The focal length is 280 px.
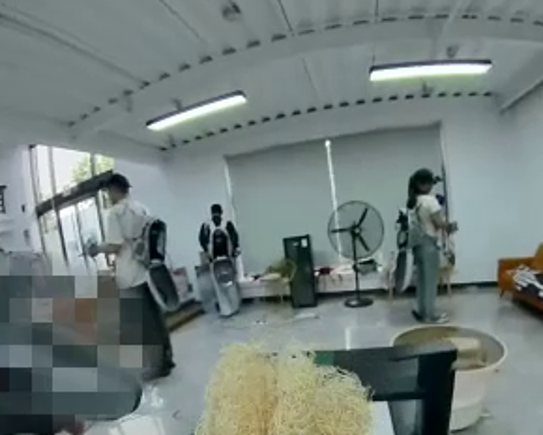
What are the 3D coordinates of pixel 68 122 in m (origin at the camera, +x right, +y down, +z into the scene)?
(-2.436, -1.270, 3.177)

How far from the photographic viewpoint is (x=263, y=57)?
2669mm

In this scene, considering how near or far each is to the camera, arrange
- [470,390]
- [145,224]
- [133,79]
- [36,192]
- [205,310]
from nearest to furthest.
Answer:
[470,390] → [145,224] → [133,79] → [205,310] → [36,192]

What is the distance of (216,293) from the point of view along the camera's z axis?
159.33 inches

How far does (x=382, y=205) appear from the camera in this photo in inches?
167.03

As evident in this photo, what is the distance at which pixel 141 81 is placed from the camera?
9.420 ft

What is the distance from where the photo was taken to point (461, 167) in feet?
12.74

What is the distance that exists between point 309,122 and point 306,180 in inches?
35.26

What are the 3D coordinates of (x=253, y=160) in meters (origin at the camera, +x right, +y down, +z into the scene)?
(-0.287, -0.924, 4.709)

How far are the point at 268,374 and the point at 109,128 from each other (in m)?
4.20

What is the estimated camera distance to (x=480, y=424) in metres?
0.99

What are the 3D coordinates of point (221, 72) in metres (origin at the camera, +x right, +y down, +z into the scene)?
(-0.482, -1.427, 2.779)

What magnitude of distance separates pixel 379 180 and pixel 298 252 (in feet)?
5.51

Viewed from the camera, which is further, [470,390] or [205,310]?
[205,310]

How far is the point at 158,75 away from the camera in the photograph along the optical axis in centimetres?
286.5

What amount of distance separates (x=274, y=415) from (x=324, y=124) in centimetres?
463.2

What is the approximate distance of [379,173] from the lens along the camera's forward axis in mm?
4282

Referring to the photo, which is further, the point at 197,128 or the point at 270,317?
the point at 197,128

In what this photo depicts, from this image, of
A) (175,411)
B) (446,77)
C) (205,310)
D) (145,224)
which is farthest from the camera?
(205,310)

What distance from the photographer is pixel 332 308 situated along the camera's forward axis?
3.67 m

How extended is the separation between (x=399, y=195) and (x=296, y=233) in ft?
5.58

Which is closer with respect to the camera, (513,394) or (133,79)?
(513,394)

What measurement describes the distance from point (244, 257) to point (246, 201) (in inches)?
36.21
